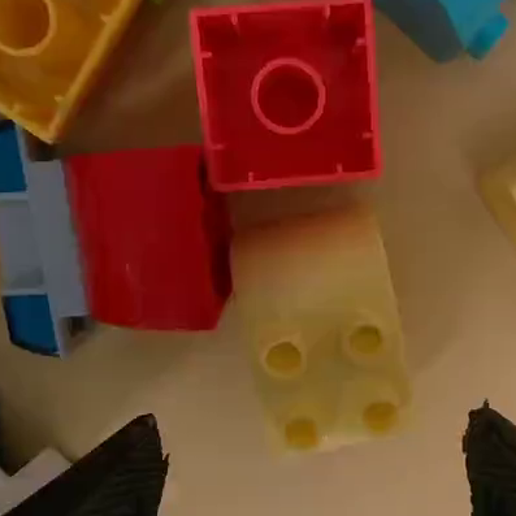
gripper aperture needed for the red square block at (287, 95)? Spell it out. thirty-two millimetres
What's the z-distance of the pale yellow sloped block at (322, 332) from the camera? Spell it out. one hundred one millimetres
